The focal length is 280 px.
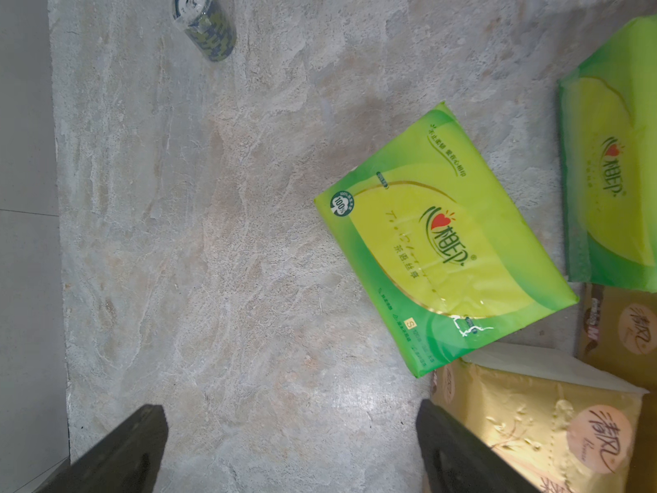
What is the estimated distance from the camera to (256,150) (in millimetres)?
259

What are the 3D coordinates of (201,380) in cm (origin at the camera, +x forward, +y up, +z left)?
(26.5, -13.0, 13.2)

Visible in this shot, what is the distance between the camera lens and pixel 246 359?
25.8 cm

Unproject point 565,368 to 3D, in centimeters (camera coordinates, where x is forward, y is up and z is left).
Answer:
(18.0, -6.8, -13.8)

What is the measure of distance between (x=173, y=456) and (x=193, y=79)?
1.216ft

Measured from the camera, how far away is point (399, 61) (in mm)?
241

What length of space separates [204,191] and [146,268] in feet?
0.340

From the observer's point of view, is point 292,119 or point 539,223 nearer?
point 539,223

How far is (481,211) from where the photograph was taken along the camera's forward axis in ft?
0.553

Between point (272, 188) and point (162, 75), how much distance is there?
0.170 metres

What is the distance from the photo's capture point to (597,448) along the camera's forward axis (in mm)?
153

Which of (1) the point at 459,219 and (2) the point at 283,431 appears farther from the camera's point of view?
(2) the point at 283,431

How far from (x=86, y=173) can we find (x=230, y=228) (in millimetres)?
196

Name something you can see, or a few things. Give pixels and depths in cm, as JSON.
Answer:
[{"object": "tilted green pack", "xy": [442, 242], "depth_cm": 17.1}]

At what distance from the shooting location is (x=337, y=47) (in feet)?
0.813

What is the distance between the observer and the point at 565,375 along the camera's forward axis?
170mm

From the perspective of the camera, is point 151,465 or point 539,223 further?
point 539,223

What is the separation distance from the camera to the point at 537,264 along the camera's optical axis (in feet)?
0.546
